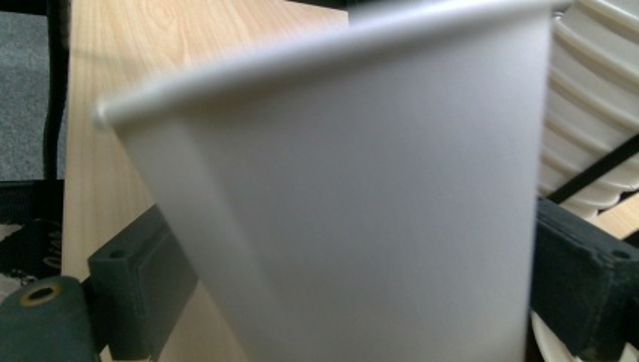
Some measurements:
**Question:** What's the camera's distance to the point at (x=23, y=125)?
(A) 92.8 cm
(B) 160.6 cm
(C) 480.9 cm
(D) 277.9 cm
**Answer:** (A) 92.8 cm

**Question:** Tell me how far into the scene the point at (x=608, y=184) sits, measured from the camera.
(A) 15.1 cm
(B) 8.5 cm
**Answer:** (A) 15.1 cm

**Question:** What's the z-distance of the point at (x=547, y=245) from the camera?
(A) 1.7 cm
(B) 7.0 cm
(C) 4.4 cm
(D) 2.7 cm
**Answer:** (B) 7.0 cm

**Question:** distance from camera to the point at (x=100, y=187)?
(A) 50.7 cm
(B) 29.0 cm
(C) 16.5 cm
**Answer:** (C) 16.5 cm

**Question:** Tell me the distance from the viewpoint to the point at (x=74, y=222).
(A) 1.5 cm
(B) 3.2 cm
(C) 6.9 cm
(D) 15.0 cm
**Answer:** (D) 15.0 cm

**Question:** Depth estimate for the point at (x=151, y=52), please.
(A) 152.1 cm
(B) 84.2 cm
(C) 46.6 cm
(D) 25.8 cm
**Answer:** (D) 25.8 cm

**Question:** Where along the depth axis is the point at (x=562, y=163), counting from the camera?
(A) 55.1 cm
(B) 103.7 cm
(C) 29.3 cm
(D) 15.5 cm
**Answer:** (D) 15.5 cm

**Question:** If you stretched a string from the point at (x=151, y=52) straight to the point at (x=74, y=222), how long would it be?
(A) 16.4 cm
(B) 8.7 cm
(C) 31.0 cm
(D) 4.6 cm
**Answer:** (A) 16.4 cm

